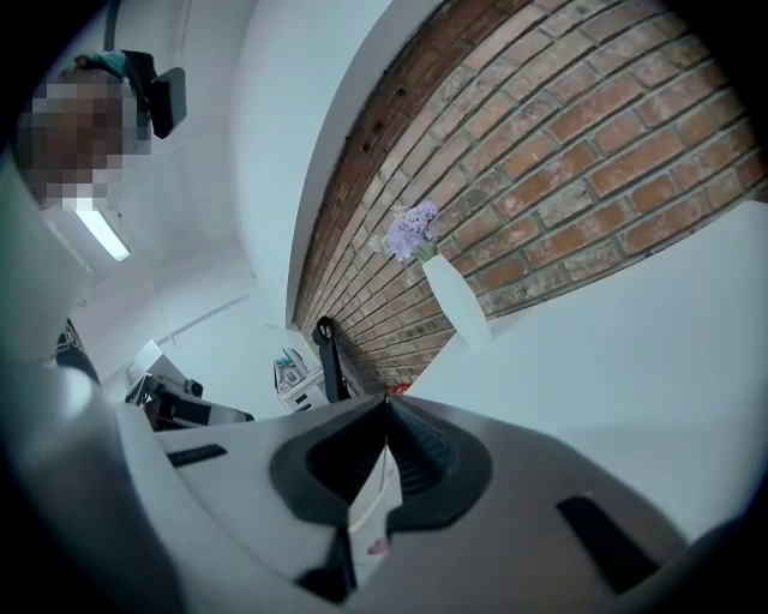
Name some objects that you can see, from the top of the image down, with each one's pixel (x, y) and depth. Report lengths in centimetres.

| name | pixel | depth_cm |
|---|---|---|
| purple flower bouquet | [412, 234] | 31.3 |
| white vase | [456, 299] | 36.0 |

